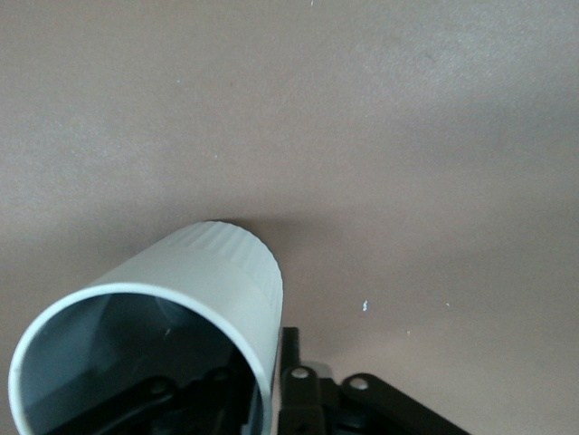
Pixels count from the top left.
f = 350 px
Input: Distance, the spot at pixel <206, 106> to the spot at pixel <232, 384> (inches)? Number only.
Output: 5.1
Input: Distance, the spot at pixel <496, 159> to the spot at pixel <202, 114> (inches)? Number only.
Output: 6.0
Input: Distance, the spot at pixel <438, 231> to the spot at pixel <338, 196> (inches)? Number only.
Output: 2.2
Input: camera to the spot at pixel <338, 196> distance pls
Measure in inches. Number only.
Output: 7.3
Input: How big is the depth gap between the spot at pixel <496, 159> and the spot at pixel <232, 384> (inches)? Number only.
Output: 2.6
